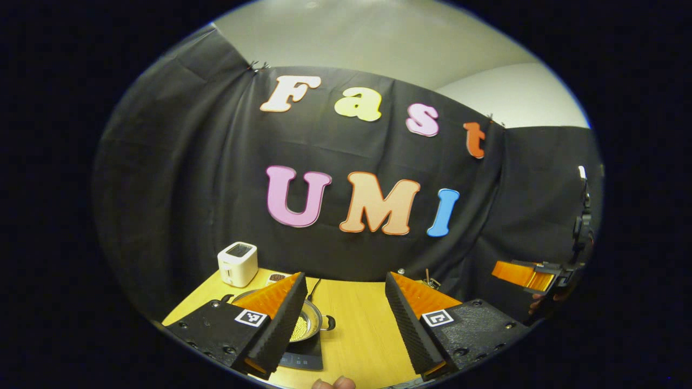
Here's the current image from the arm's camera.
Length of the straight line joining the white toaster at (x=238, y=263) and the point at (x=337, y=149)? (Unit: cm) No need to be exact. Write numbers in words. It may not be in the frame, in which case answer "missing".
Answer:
Seventy centimetres
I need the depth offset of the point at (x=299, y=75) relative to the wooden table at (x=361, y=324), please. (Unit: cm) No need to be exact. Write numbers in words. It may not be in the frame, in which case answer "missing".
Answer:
Twenty-three centimetres
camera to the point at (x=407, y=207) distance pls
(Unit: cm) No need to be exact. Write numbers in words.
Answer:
Eighty centimetres
